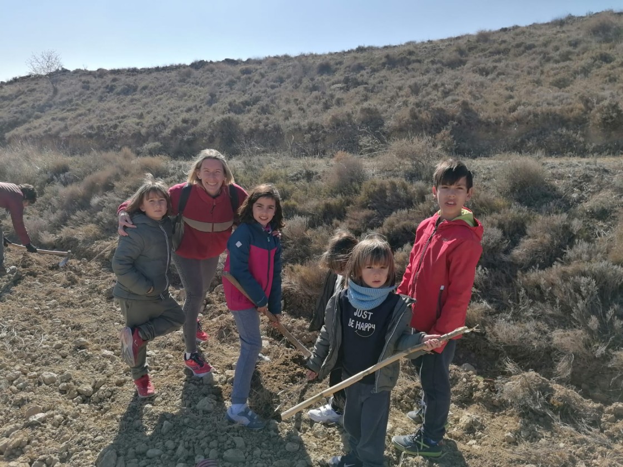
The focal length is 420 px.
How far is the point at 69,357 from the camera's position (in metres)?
4.23

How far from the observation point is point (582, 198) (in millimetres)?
5969

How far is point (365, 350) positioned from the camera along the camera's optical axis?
2.56 metres

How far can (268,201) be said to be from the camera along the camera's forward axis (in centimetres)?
316

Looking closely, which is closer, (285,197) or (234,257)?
(234,257)

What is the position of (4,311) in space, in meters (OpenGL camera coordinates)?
(-3.83, -0.97, -5.20)

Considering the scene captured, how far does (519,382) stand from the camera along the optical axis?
3.63 metres

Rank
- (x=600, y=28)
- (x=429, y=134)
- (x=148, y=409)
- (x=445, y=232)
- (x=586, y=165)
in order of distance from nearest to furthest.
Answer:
(x=445, y=232)
(x=148, y=409)
(x=586, y=165)
(x=429, y=134)
(x=600, y=28)

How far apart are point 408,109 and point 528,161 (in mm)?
6733

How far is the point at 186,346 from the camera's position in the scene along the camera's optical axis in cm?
398

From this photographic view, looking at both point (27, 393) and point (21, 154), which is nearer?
point (27, 393)

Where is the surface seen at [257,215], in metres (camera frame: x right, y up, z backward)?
(-0.41, 0.14, -3.17)

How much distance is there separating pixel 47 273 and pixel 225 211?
4.44 meters

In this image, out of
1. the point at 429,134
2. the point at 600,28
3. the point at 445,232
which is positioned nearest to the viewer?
the point at 445,232

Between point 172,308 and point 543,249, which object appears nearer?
point 172,308

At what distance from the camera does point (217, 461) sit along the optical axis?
2945 mm

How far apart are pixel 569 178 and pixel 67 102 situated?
2688 cm

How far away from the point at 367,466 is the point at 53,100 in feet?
95.9

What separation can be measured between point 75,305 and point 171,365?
7.37 feet

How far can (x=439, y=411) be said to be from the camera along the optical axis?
2881 mm

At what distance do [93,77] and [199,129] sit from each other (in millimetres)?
18412

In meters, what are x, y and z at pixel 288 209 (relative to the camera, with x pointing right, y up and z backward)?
(-0.40, 0.43, -7.42)

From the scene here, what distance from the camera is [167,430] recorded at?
3.24m
